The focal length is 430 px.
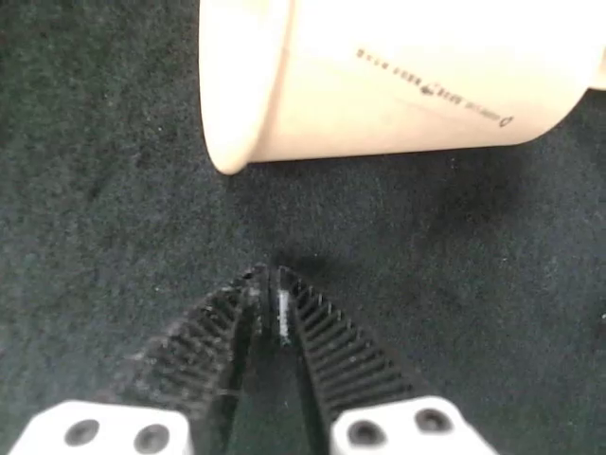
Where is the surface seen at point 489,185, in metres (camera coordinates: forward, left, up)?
(0.169, -0.075, 0.014)

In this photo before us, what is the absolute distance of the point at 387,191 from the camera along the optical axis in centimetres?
16.0

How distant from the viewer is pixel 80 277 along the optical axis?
0.132 metres

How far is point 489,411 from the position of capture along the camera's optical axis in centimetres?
16.1

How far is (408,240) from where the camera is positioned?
161mm

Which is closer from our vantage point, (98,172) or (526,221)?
(98,172)

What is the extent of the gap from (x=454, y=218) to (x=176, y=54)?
11.6 cm

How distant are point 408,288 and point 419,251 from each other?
0.57 inches

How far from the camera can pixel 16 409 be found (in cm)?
12.4

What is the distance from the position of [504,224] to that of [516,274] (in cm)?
2.0

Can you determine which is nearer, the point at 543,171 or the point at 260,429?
the point at 260,429

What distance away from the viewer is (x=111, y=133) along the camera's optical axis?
0.139 metres

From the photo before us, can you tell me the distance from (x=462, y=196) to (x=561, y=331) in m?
0.067

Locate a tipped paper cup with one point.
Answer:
(407, 84)

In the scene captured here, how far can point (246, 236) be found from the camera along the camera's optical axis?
14.8 cm

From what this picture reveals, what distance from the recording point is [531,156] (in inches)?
6.84

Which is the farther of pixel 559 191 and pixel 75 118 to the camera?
pixel 559 191

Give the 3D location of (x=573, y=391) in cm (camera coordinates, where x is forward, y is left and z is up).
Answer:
(17.0, -10.9, -6.7)
